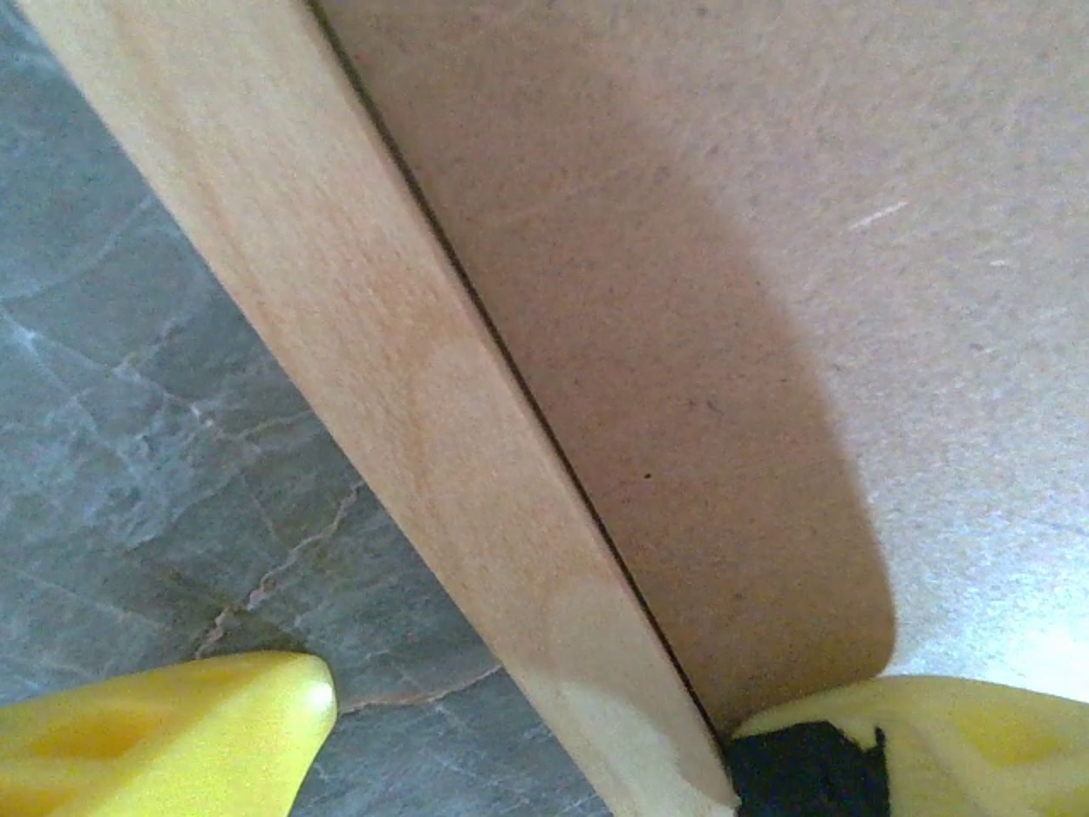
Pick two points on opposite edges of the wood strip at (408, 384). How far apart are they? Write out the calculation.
Real size: about 2.0 cm
Opposite edges: (335, 437), (486, 329)
Size in the image = sqrt((486 - 335)^2 + (437 - 329)^2) = 186 px
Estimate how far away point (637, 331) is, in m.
0.067
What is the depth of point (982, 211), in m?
0.062
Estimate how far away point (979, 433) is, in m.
0.072
